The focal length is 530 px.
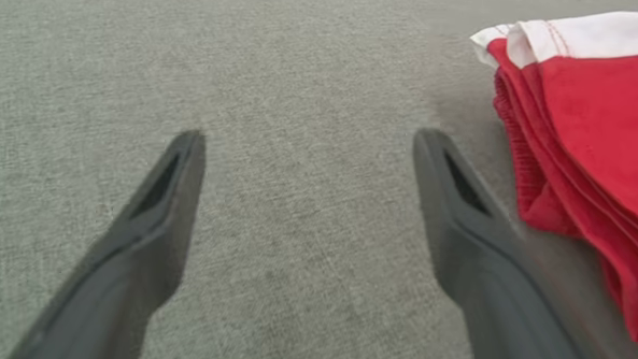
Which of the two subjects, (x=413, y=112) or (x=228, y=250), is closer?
(x=228, y=250)

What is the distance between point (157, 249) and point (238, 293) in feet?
0.299

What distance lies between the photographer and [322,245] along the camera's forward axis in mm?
189

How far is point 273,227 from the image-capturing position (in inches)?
7.45

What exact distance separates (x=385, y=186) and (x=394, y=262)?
3.7 centimetres

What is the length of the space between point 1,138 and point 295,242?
0.120 m

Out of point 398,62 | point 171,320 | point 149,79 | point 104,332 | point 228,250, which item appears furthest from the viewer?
point 398,62

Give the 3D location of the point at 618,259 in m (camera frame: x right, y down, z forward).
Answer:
(0.106, 0.028, 0.188)

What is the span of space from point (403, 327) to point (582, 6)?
337mm

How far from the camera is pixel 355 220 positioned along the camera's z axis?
19.9 centimetres

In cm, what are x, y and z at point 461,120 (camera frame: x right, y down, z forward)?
(6.9, -2.9, 25.6)

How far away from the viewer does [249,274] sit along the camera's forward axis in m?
0.175

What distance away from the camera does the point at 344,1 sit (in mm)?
338

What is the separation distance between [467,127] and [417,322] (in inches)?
4.42

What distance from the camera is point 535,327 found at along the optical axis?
6.9 centimetres

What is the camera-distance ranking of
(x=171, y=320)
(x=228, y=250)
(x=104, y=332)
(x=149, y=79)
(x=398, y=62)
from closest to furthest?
(x=104, y=332)
(x=171, y=320)
(x=228, y=250)
(x=149, y=79)
(x=398, y=62)

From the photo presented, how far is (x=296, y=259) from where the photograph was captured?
0.597ft

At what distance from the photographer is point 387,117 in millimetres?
248

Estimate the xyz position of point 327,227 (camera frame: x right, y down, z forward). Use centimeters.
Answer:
(0.3, 1.8, 19.5)

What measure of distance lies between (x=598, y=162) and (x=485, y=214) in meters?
0.143

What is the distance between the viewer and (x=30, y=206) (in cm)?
17.3

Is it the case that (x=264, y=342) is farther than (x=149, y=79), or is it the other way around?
(x=149, y=79)

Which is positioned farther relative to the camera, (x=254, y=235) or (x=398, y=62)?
(x=398, y=62)
